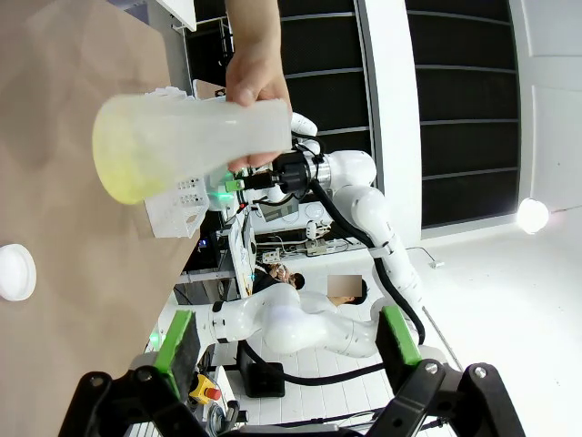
Q: How far from the camera would you say the point at x=322, y=248 is? A rough figure will do.
A: 17 feet.
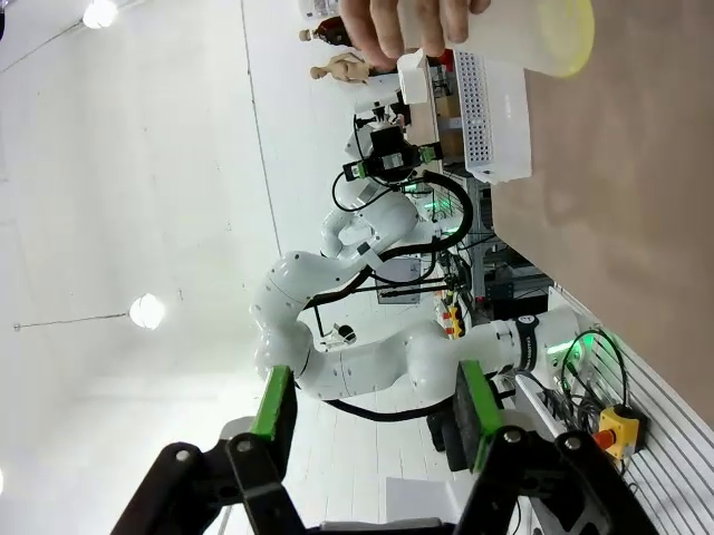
Q: How far from the camera would you say the point at x=129, y=231 is? A rough figure will do.
A: 15 feet.
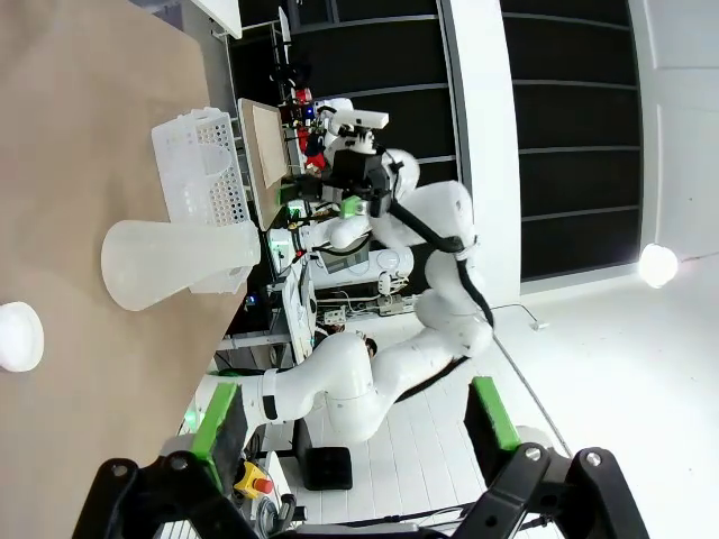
Q: How far from the camera would you say the point at x=582, y=162 is? A rough figure will do.
A: 14 feet.
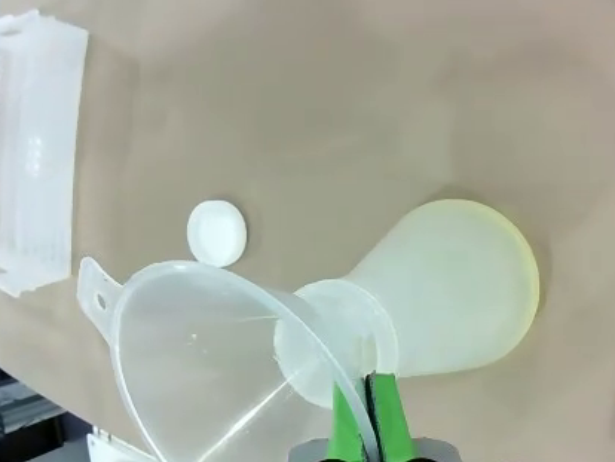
Q: How far from the camera would you say the point at x=566, y=103 is? A rough figure will do.
A: 1 foot.
